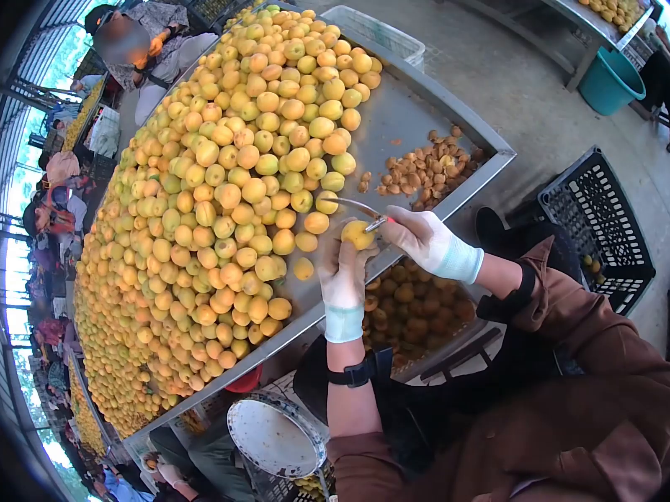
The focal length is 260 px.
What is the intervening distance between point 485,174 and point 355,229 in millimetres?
239

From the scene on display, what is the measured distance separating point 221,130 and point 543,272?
58.0 cm

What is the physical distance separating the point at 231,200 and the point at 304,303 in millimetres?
254

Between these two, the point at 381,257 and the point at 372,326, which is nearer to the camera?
the point at 381,257

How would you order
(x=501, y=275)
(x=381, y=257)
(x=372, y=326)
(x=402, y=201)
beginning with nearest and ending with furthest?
1. (x=501, y=275)
2. (x=381, y=257)
3. (x=402, y=201)
4. (x=372, y=326)

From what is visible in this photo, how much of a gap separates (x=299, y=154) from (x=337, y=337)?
312mm

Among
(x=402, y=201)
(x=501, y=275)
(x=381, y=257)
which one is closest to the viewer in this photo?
(x=501, y=275)

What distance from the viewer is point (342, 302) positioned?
1.086 ft

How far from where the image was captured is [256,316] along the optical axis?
457 mm

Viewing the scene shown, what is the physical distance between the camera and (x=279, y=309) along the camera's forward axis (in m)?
0.47

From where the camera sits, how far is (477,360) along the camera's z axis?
66.4cm

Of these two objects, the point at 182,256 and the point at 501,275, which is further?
the point at 182,256

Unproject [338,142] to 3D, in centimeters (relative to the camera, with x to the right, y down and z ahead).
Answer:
(0.4, -19.1, 42.6)

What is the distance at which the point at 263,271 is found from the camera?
439mm

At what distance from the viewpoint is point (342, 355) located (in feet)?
1.13

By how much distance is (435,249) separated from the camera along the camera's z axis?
28.5 centimetres

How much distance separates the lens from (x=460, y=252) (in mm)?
286

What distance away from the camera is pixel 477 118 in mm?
362

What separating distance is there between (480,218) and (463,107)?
0.46 m

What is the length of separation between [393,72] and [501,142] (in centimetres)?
29.0

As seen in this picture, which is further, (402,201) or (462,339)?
(462,339)

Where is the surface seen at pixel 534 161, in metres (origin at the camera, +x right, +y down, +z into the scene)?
(0.716, -0.321, 0.681)

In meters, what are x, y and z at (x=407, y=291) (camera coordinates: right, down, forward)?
(0.177, 0.100, 0.608)
